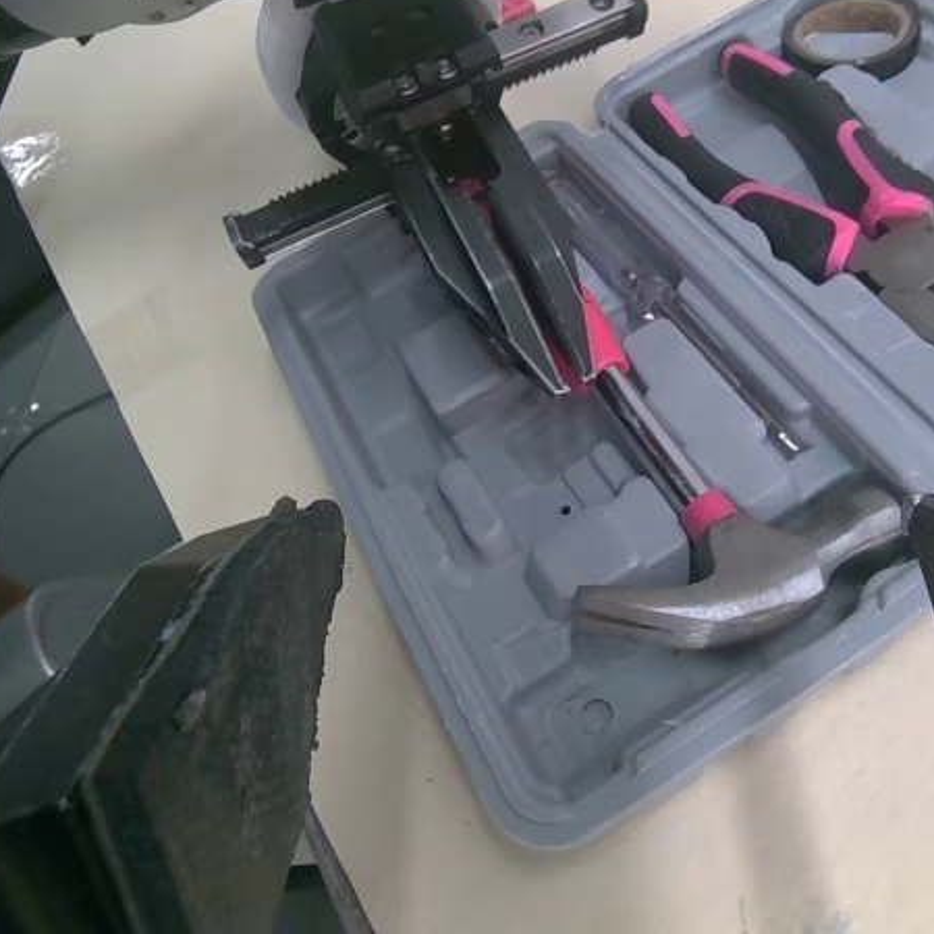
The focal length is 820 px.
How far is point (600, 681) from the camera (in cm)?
18.7
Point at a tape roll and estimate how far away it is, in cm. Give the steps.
Location: (868, 32)
Edges: (783, 38), (918, 38)
Size in the image = 918 - 783 = 135 px
Real size ≈ 4.5 cm
Distance from the camera = focal length * real size / size in the image = 820 * 4.5 / 135 = 27.3 cm
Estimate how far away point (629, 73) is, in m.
0.28
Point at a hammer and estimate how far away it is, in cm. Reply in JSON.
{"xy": [766, 575], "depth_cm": 18.3}
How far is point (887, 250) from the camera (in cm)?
22.8
